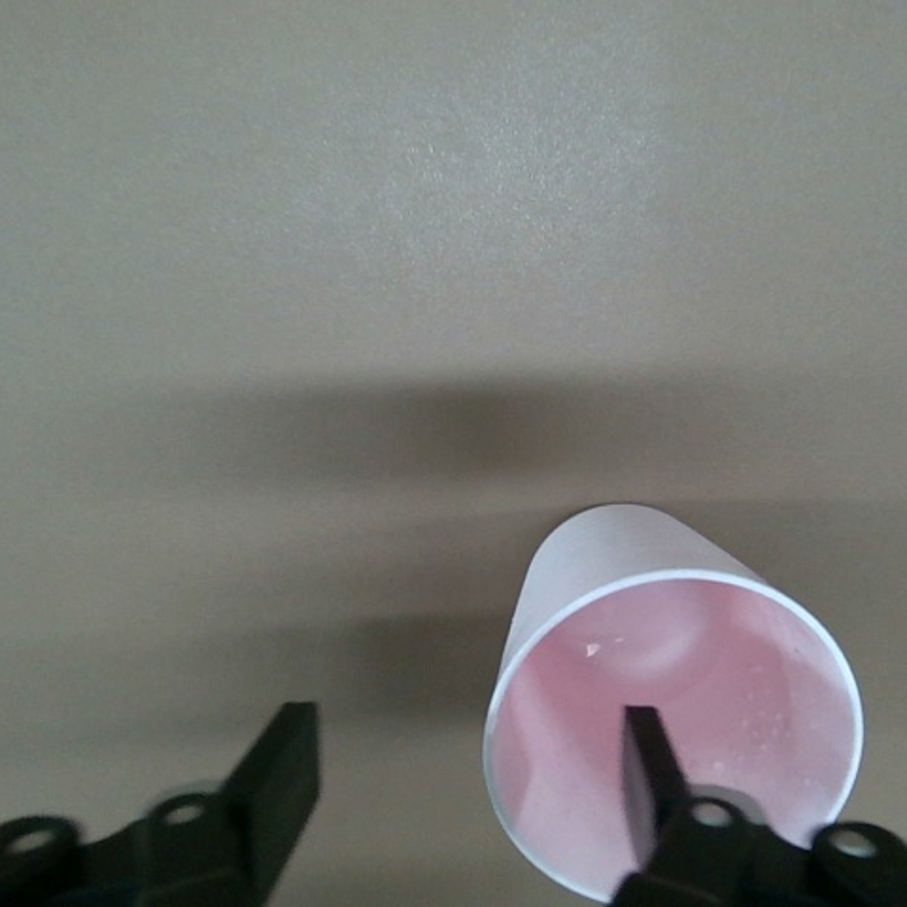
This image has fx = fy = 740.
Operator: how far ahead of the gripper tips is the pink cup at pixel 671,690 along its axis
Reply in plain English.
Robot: Estimated 5.4 cm.
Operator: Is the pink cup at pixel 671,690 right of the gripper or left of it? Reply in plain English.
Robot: Looks like right.
